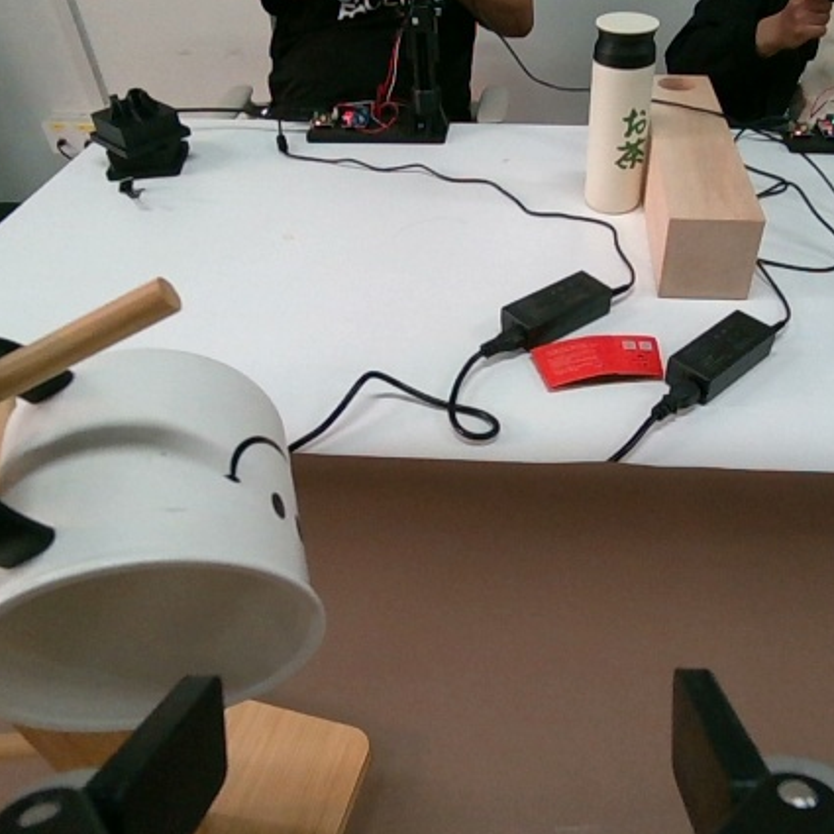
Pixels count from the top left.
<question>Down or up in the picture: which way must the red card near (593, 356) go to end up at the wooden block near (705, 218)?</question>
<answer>up</answer>
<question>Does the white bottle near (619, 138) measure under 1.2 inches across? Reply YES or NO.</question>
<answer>NO</answer>
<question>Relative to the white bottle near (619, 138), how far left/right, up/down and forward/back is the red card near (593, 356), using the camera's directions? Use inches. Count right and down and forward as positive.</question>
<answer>[-2.0, 10.2, -6.5]</answer>
